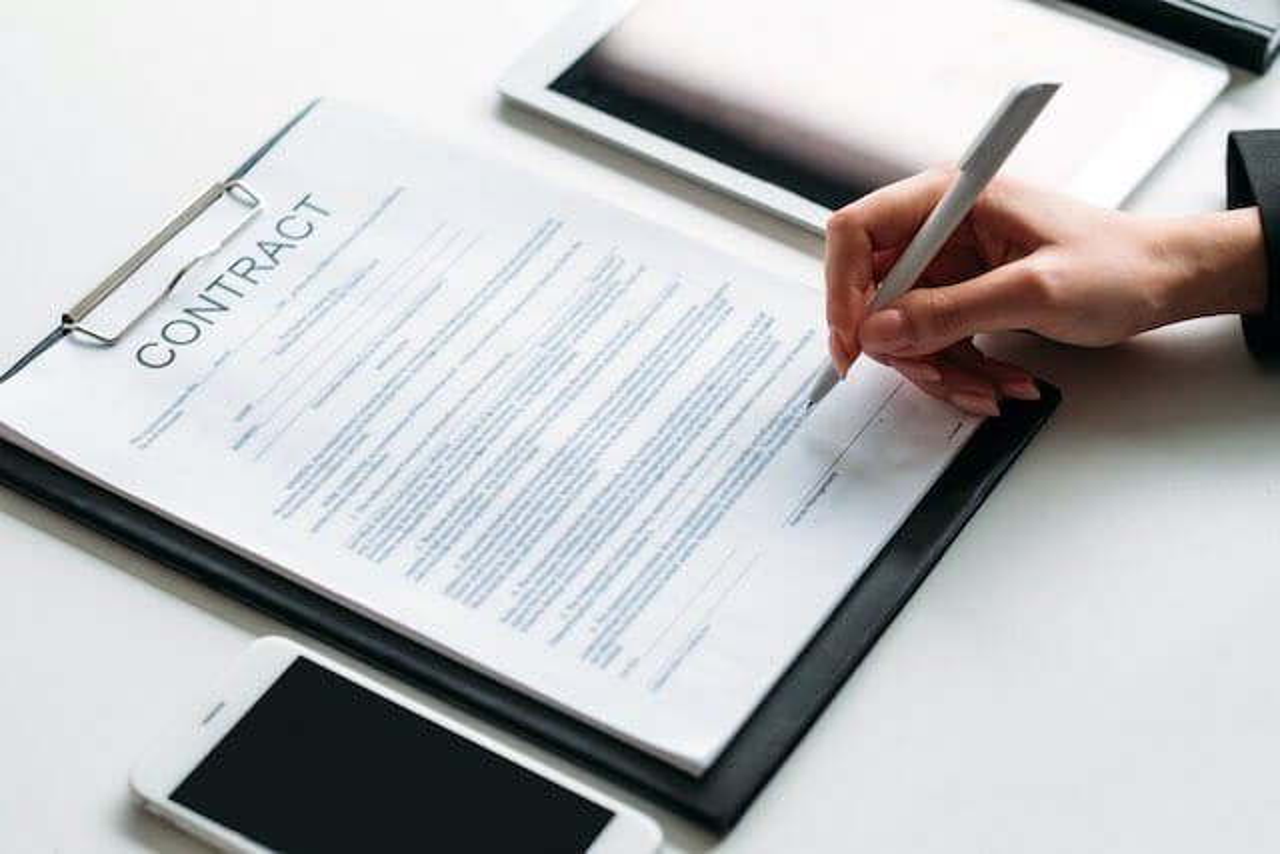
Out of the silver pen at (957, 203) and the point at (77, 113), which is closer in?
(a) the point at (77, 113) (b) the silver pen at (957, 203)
b

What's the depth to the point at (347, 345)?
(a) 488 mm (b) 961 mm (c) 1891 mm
b

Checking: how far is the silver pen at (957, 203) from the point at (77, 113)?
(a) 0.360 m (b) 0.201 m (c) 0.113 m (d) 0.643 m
a

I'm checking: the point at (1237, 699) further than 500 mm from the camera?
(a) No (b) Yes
b

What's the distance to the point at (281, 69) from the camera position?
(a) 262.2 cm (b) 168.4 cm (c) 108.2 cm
c

